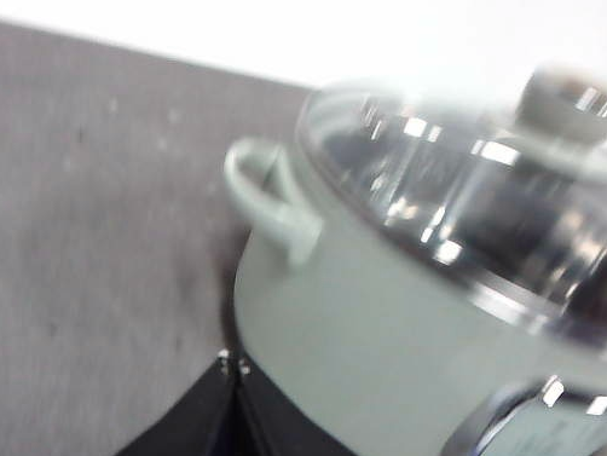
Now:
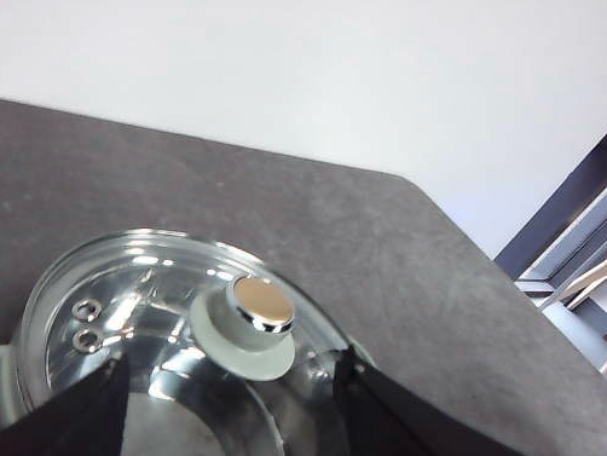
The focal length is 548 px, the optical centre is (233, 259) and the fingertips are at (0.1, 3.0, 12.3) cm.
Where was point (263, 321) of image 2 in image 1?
[588, 101]
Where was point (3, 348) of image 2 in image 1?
[278, 153]
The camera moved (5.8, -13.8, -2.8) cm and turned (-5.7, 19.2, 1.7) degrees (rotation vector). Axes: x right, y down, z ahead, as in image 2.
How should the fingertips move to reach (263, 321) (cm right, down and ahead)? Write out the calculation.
Same point in image 1: (588, 101)
Lens distortion: small
Corrected for the turn = (588, 101) rotated by (5.7, -19.2, -1.7) degrees = (369, 59)
Parallax in y = 59 − 321 = -262 px
Pixels from centre = 59 − 259 = -200 px
Depth = (focal length × move down − pixels from centre × move ahead) ÷ parallax = (548 × (-13.8) − (-200) × (-2.8)) ÷ (-262) = (-7562.4 − 560) ÷ (-262) = -8122.4 ÷ (-262) = 31.0 cm
Right of the camera = (x − centre x) × depth ÷ focal length = (263 − 233) × 31.0 ÷ 548 = 1.7 cm
Down from the camera = (y − centre y) × depth ÷ focal length = (321 − 259) × 31.0 ÷ 548 = 3.5 cm
Offset = (right, down, depth) − fingertips = (1.7, 3.5, 31.0) − (0.1, 3.0, 12.3) = (1.6, 0.5, 18.7) cm
Would closing now pinch that exact spot? no
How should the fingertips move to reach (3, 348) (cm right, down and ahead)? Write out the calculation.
Same point in image 1: (278, 153)
Lens distortion: small
Corrected for the turn = (278, 153) rotated by (5.7, -19.2, -1.7) degrees = (86, 92)
Parallax in y = 92 − 348 = -256 px
Pixels from centre = 92 − 259 = -167 px
Depth = (focal length × move down − pixels from centre × move ahead) ÷ parallax = (548 × (-13.8) − (-167) × (-2.8)) ÷ (-256) = (-7562.4 − 467.6) ÷ (-256) = -8030 ÷ (-256) = 31.4 cm
Right of the camera = (x − centre x) × depth ÷ focal length = (3 − 233) × 31.4 ÷ 548 = -13.2 cm
Down from the camera = (y − centre y) × depth ÷ focal length = (348 − 259) × 31.4 ÷ 548 = 5.1 cm
Offset = (right, down, depth) − fingertips = (-13.2, 5.1, 31.4) − (0.1, 3.0, 12.3) = (-13.3, 2.1, 19.1) cm
Would closing now pinch that exact spot? no
